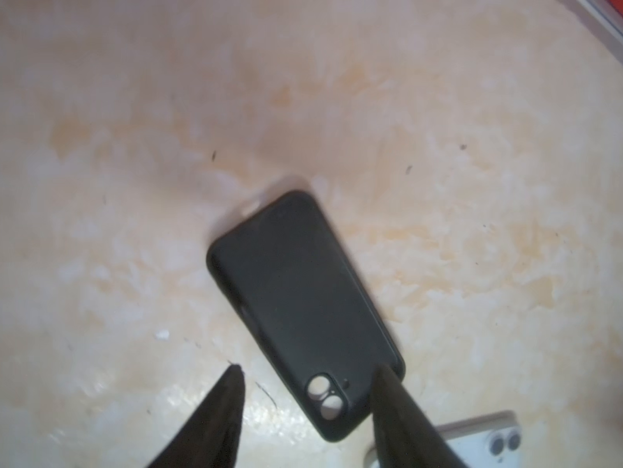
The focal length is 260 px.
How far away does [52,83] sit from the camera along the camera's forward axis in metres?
0.131

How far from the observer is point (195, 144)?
150 millimetres

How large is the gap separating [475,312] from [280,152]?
18.8 centimetres

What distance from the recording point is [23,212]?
13.3 centimetres

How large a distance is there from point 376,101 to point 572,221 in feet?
0.657

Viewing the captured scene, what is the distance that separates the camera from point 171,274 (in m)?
0.153

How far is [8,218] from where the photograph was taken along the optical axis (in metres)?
0.131

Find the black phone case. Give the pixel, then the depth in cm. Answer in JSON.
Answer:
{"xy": [304, 299], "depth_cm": 16.8}

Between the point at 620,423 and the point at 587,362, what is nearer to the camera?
the point at 587,362

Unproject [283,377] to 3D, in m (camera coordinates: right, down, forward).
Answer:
(-0.018, 0.087, 0.172)

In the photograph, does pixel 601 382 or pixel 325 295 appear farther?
pixel 601 382

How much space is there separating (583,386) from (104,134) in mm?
422

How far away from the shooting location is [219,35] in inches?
5.80

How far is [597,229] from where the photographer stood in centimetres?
23.6

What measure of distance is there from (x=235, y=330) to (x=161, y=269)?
5.6cm

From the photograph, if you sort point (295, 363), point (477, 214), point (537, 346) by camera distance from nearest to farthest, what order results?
point (295, 363) < point (477, 214) < point (537, 346)

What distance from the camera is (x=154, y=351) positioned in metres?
0.154

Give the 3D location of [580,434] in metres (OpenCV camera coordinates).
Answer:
(0.256, 0.178, 0.256)
